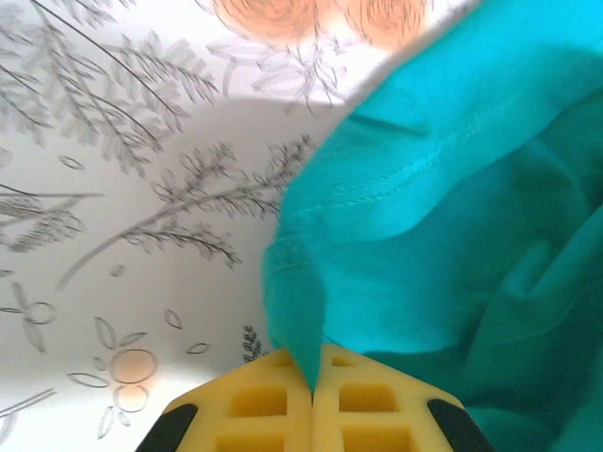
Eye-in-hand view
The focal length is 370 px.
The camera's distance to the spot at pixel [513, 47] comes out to 0.133 meters.
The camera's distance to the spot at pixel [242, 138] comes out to 0.116 meters.
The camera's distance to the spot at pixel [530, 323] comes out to 0.130 meters.
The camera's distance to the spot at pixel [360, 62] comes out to 0.125 meters.
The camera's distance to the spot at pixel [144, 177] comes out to 0.110 meters.
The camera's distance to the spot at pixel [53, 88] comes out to 0.103 meters.
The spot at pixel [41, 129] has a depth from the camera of 0.102 meters.
